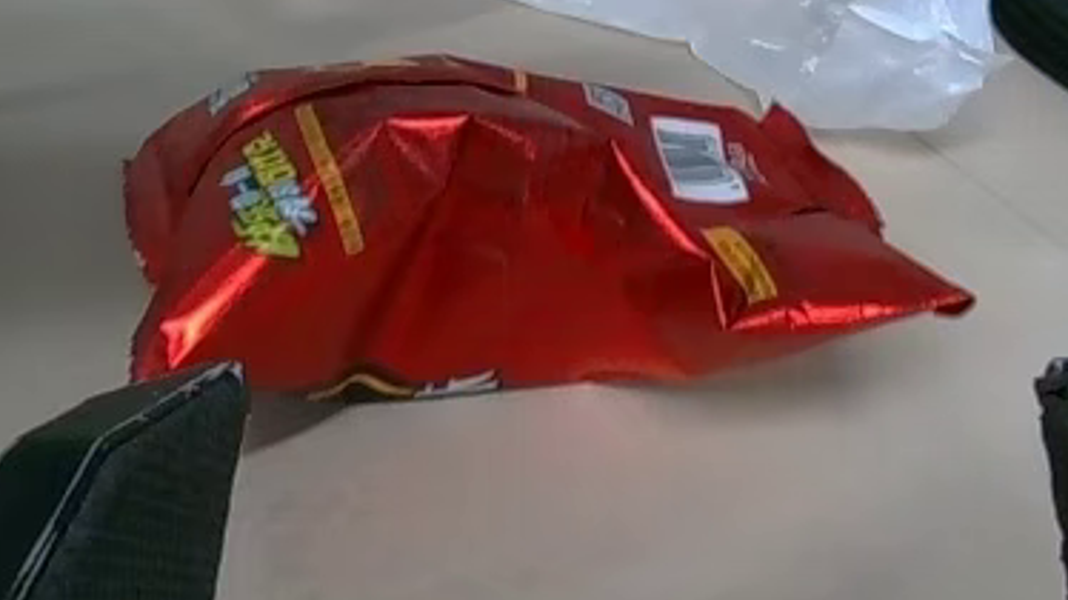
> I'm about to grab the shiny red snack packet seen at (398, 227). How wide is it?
3.0 in
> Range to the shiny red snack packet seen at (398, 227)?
9.1 in
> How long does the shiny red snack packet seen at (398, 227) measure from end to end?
7.3 in
